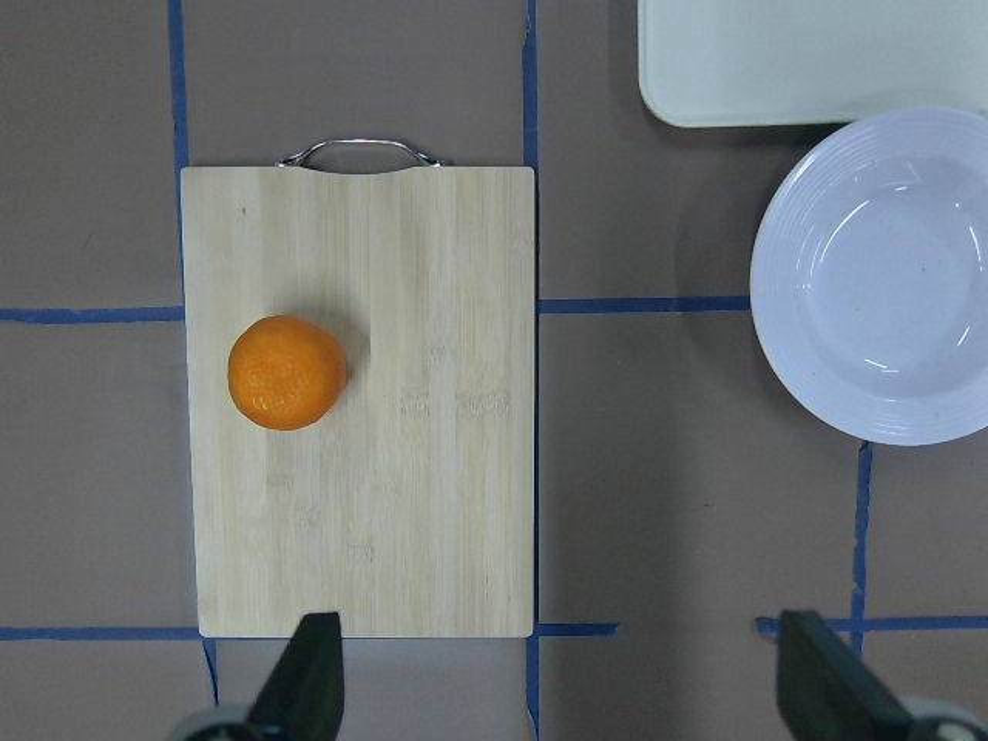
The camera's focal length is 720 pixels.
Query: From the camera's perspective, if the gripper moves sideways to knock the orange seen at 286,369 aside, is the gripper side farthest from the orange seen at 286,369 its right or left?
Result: Right
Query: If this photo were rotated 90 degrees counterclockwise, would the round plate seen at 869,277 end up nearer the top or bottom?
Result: Top
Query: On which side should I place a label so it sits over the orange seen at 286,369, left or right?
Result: Left
